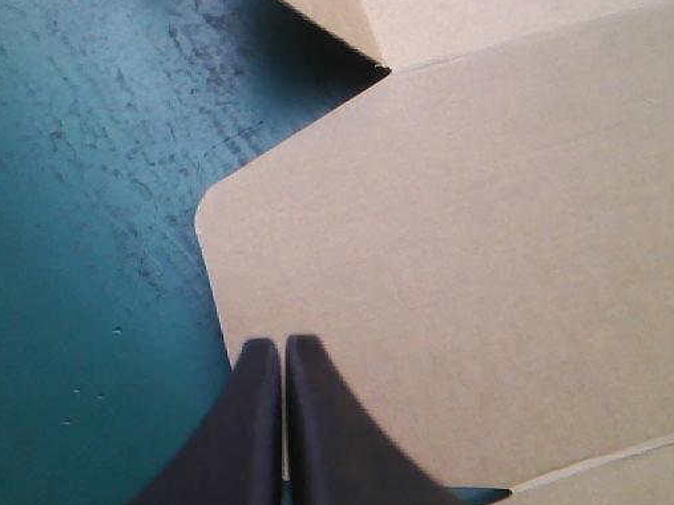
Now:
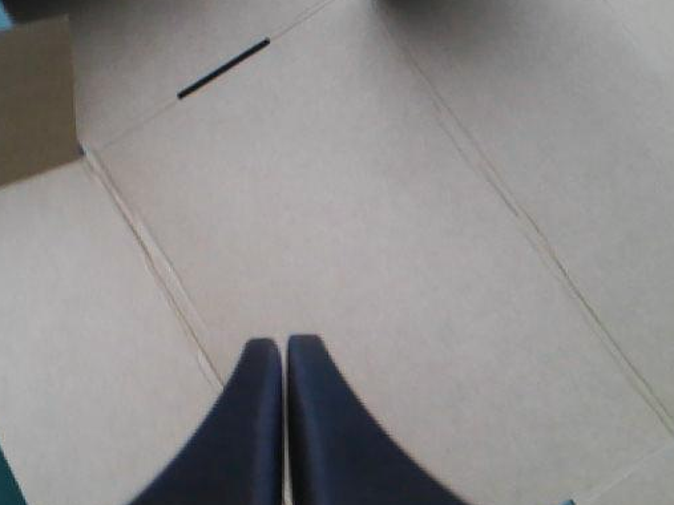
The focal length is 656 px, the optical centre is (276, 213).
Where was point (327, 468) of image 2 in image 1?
on the gripper
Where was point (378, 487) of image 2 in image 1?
on the gripper
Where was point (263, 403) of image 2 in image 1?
on the gripper
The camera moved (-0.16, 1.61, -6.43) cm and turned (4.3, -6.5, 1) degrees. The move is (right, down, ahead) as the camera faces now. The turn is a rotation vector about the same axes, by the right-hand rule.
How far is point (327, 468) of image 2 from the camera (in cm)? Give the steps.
Match in image 1: it moves with the camera, so can't triangulate
Depth ≈ 7.5 cm
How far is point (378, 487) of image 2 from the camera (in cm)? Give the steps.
Match in image 1: it moves with the camera, so can't triangulate
Depth ≈ 7.1 cm
